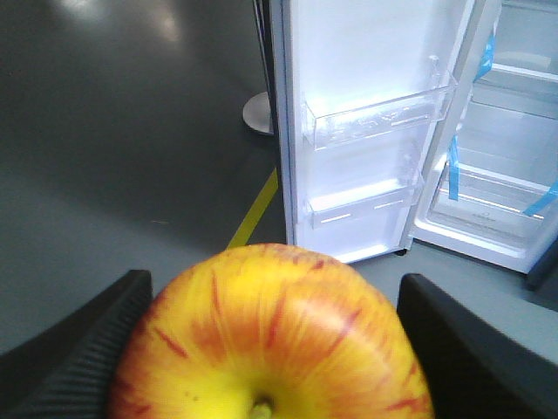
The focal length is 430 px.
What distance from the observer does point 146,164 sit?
68.67 inches

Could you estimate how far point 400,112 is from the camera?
823 mm

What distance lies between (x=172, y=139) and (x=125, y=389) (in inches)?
71.19

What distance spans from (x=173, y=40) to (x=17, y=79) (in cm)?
80.3

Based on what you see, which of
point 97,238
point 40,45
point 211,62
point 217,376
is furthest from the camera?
point 40,45

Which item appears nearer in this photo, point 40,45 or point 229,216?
point 229,216

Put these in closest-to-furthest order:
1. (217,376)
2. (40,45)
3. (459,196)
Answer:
(217,376) → (459,196) → (40,45)

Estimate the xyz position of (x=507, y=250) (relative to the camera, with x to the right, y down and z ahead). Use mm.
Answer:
(683, 162, 1285)

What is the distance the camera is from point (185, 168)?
1712 millimetres

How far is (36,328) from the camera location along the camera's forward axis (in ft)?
4.37

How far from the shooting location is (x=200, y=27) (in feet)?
7.76

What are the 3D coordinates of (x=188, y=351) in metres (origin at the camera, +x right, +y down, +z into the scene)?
(-0.018, 0.031, 0.086)

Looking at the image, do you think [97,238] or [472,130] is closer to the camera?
[472,130]

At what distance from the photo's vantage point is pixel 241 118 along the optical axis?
6.146ft

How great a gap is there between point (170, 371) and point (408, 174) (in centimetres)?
100.7

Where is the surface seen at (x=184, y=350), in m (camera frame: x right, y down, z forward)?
(-0.018, 0.031, 0.086)

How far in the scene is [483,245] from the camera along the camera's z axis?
1306 mm

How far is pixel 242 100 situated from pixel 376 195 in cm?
108.5

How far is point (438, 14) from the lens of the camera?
28.50 inches

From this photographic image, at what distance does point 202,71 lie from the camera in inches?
83.17

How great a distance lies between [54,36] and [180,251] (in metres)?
1.71

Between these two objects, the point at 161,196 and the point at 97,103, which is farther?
the point at 97,103

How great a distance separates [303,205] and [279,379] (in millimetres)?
918
